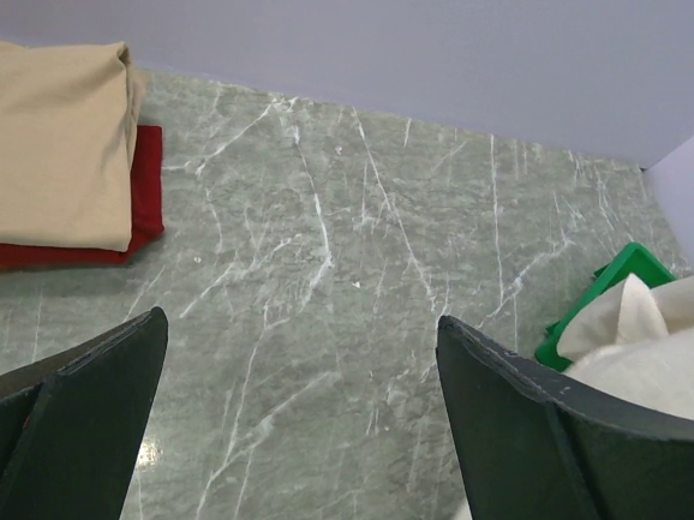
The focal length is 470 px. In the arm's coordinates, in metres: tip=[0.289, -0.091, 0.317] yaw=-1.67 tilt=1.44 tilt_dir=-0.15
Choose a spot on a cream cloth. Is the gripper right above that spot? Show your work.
Cream cloth: pixel (36, 124)
Where the gripper would land: (195, 466)
Offset right in the image ≈ -0.180 m
Offset up in the image ≈ 0.243 m
Image right, in the arm's axes = (cos(yaw), sin(yaw)) = (cos(-1.67), sin(-1.67)) = (-0.099, -0.995)
Image up, in the arm's axes = (-sin(yaw), cos(yaw)) = (0.995, -0.099)
Move = offset right × image right + offset up × image up = -0.180 × (-0.099, -0.995) + 0.243 × (0.995, -0.099) = (0.260, 0.155) m
New position = tip + move = (0.289, -0.091) + (0.260, 0.155) = (0.549, 0.064) m
Distance to move = √(0.260² + 0.155²) = 0.303 m
Lined up (within 0.02 m)? 0.303 ≥ 0.02, so no
